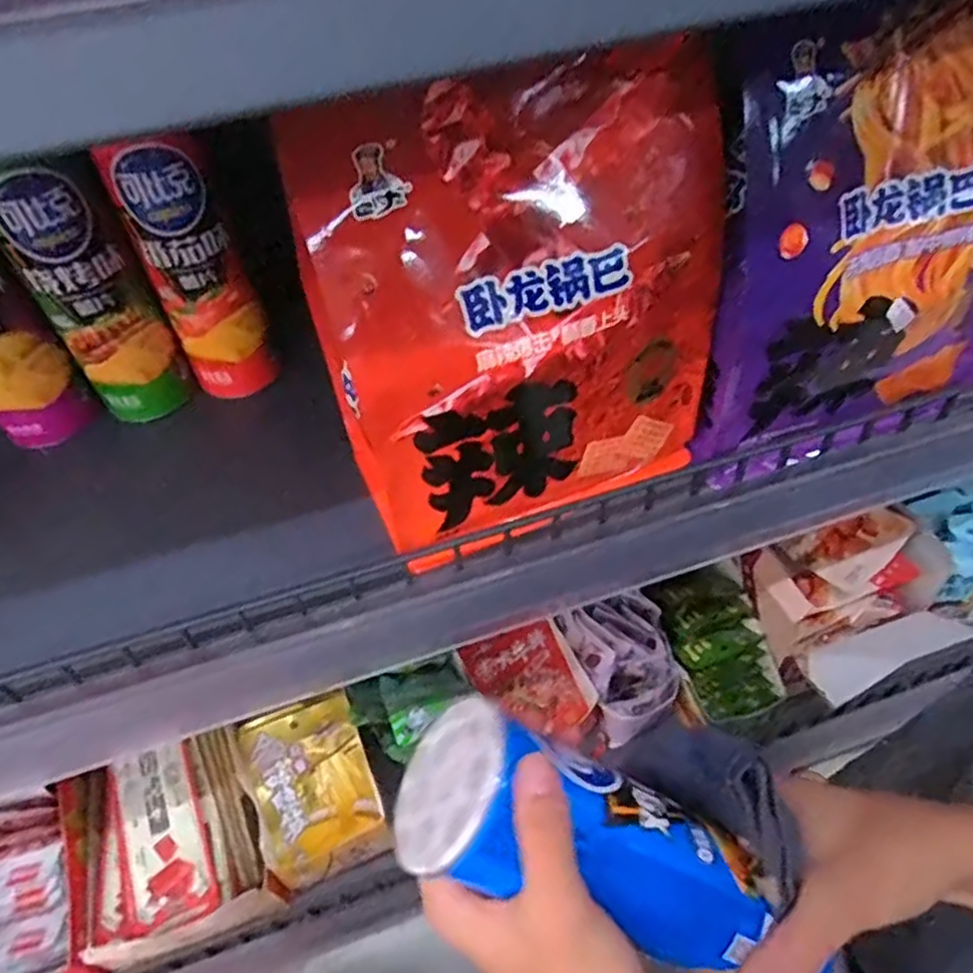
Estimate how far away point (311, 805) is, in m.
0.60
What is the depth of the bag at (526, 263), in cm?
36.8
